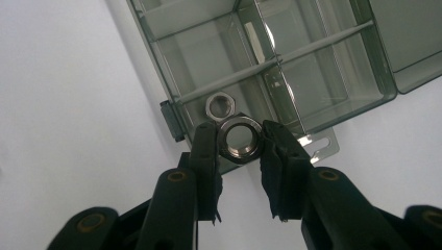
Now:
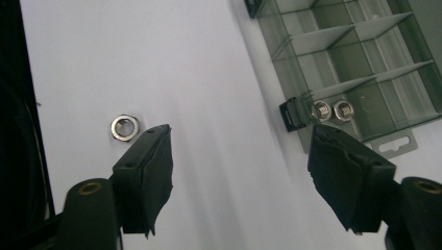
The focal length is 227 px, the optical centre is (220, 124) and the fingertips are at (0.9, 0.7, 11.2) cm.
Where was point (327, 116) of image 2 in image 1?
[229, 112]
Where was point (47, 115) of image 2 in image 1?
out of view
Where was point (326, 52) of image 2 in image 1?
[235, 16]
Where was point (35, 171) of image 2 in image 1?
out of view
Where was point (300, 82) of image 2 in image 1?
[167, 80]
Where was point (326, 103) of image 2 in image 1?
[229, 95]
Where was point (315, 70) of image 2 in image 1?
[218, 45]
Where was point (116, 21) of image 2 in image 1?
out of view
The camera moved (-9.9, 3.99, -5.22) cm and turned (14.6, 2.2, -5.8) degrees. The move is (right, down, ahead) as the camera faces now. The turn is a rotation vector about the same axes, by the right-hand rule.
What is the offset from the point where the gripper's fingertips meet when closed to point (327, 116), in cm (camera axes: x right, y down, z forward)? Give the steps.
In image 1: (229, 112)
Lens distortion: small
Without the rotation = (229, 112) rotated by (-14.6, -2.2, 5.8) degrees = (219, 171)
Shift in x = 219 - 327 = -108 px
Pixels from centre = 219 - 220 = -1 px
Depth = (focal length × move right - pixels from centre × move ahead) / shift = (227 × (-9.9) - (-1) × (-5.22)) / (-108) = (-2247.3 - 5.22) / (-108) = -2252.52 / (-108) = 20.9 cm
Right of the camera = (x - centre x) × depth / focal length = (327 - 220) × 20.9 / 227 = 9.9 cm
Down from the camera = (y - centre y) × depth / focal length = (116 - 124) × 20.9 / 227 = -0.7 cm
From the fingertips = (right, down, depth) - fingertips = (9.9, -0.7, 20.9) - (0.9, 0.7, 11.2) = (9.0, -1.4, 9.7) cm
Between the fingers? no
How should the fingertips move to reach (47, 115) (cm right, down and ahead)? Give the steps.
In image 1: out of view, so can't triangulate
Depth by eye ≈ 18.1 cm
Right of the camera = (x - centre x) × depth / focal length = (47 - 220) × 18.1 / 227 = -13.8 cm
Down from the camera = (y - centre y) × depth / focal length = (115 - 124) × 18.1 / 227 = -0.7 cm
From the fingertips = (right, down, depth) - fingertips = (-13.8, -0.7, 18.1) - (0.9, 0.7, 11.2) = (-14.7, -1.4, 6.9) cm
Between the fingers? no
